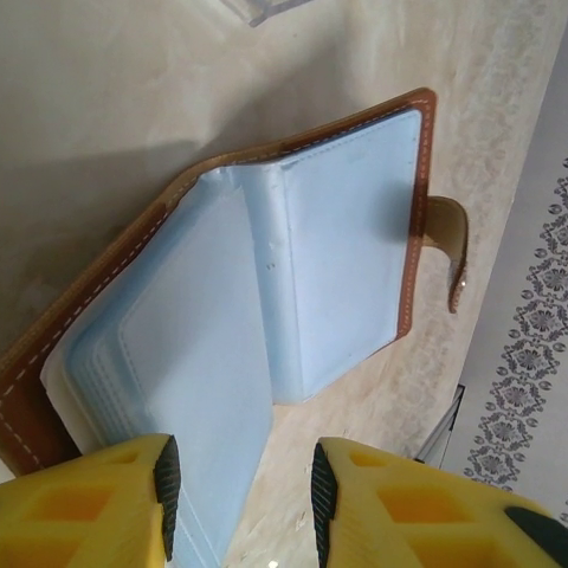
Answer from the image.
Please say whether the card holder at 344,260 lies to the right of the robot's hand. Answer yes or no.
Yes

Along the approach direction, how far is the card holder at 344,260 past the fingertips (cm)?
Roughly 7 cm

